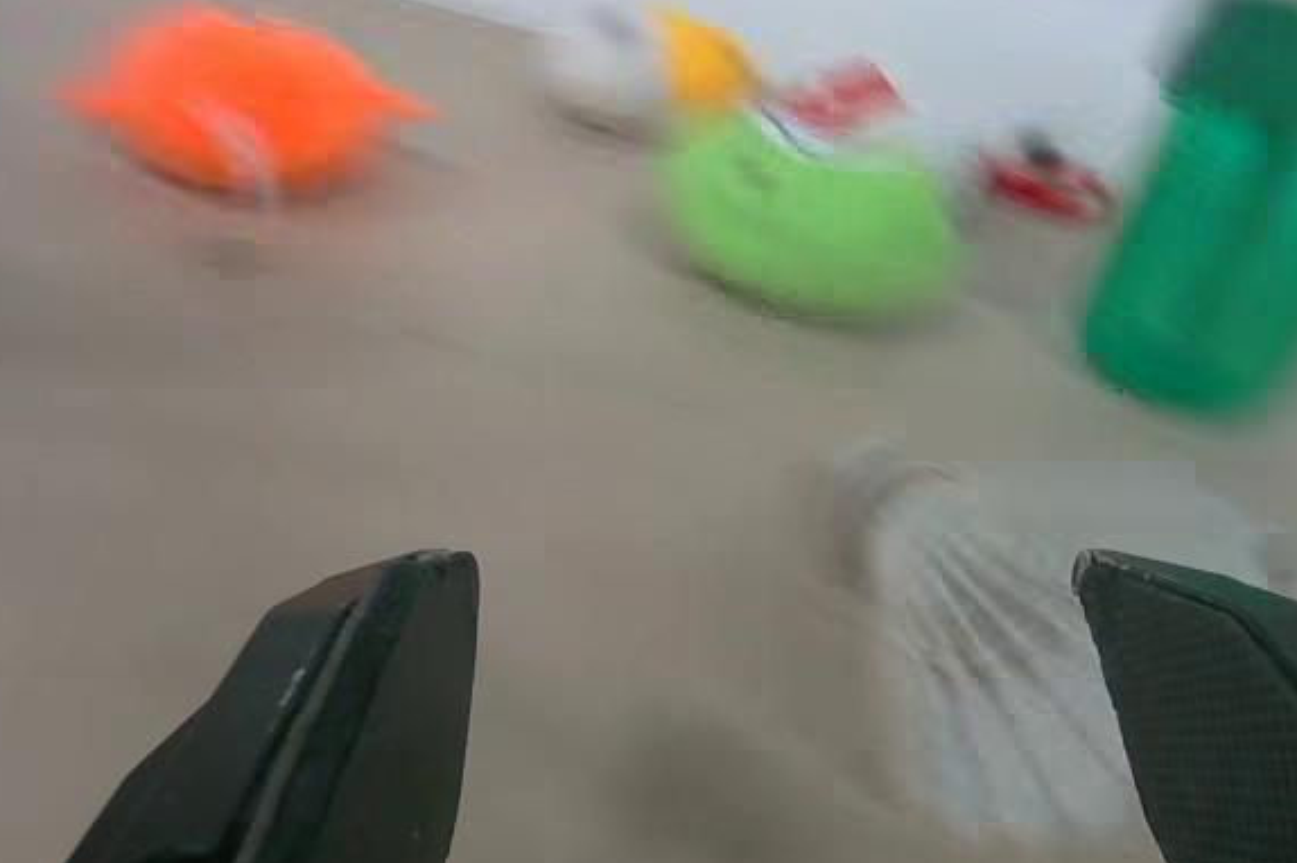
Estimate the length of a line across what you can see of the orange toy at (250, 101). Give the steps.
Physical span ≈ 5.4 cm
Opposite edges: (232, 188), (268, 20)
Span in the image = √((268 - 232)² + (188 - 20)²) = 172 px
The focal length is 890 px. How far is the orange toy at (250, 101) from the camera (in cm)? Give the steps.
Depth = focal length · physical span / span in the image = 890 · 5.4 / 172 = 27.9 cm
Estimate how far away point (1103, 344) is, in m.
0.298
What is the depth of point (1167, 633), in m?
0.084
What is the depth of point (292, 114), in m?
0.282
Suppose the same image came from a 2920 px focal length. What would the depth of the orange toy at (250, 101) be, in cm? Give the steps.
Depth = focal length · physical span / span in the image = 2920 · 5.4 / 172 = 91.7 cm
